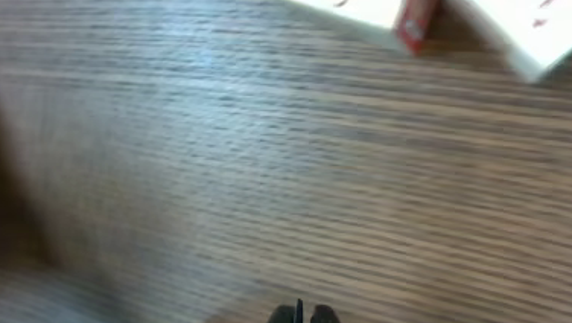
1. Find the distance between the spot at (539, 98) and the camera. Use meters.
around 0.110 m
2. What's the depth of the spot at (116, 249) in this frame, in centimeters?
around 16.0 cm
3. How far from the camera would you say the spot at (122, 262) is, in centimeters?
around 15.9 cm
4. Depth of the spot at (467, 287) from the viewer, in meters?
around 0.118 m
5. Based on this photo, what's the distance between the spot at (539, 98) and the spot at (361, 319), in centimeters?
around 7.0 cm
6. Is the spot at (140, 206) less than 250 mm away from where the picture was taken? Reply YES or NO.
YES
